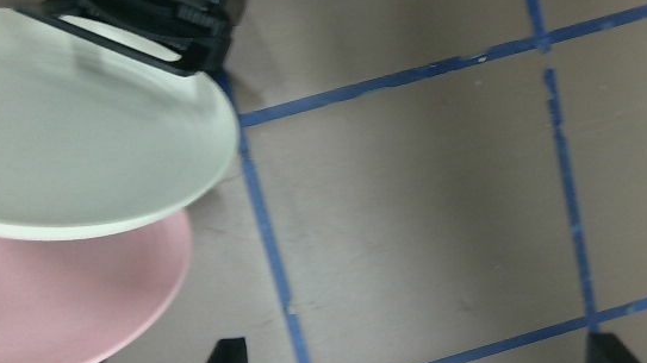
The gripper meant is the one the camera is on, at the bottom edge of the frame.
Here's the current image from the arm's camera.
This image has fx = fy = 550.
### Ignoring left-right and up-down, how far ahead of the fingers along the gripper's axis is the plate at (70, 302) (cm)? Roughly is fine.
15

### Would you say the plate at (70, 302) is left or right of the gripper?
left

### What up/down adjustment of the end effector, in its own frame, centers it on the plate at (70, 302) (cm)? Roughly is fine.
down 5

